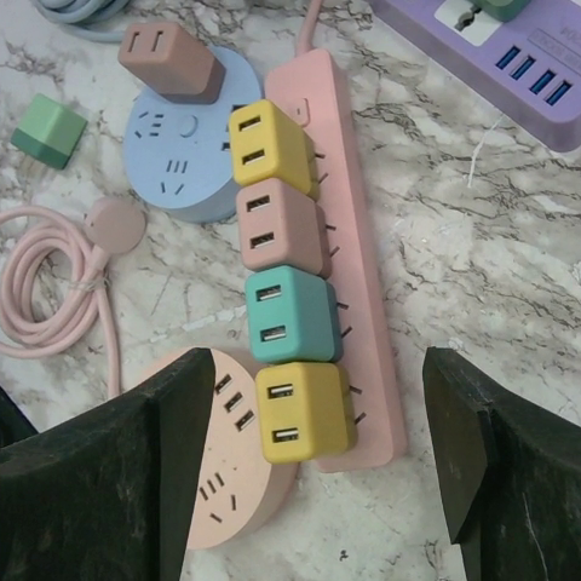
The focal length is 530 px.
Query: With fake shallow focus locked on the nearest part of the scene, which of the purple power strip at x=548, y=61 or the teal cube plug at x=46, y=136 would look softer?
Result: The teal cube plug.
Query: First claim: the purple power strip at x=548, y=61 is closer to the camera than the teal cube plug at x=46, y=136. Second claim: the teal cube plug at x=46, y=136 is closer to the camera than the purple power strip at x=548, y=61. Which should be accepted, the second claim or the first claim?
Result: The first claim.
Query: Sweeping your eyes left to right across the picture, which one do you see second, the purple power strip at x=548, y=61 or the teal cube plug at x=46, y=136?
Result: The purple power strip.
Query: If the teal cube plug at x=46, y=136 were moved slightly rightward in the frame, would it get farther from the purple power strip at x=548, y=61 in the image?
Result: No.
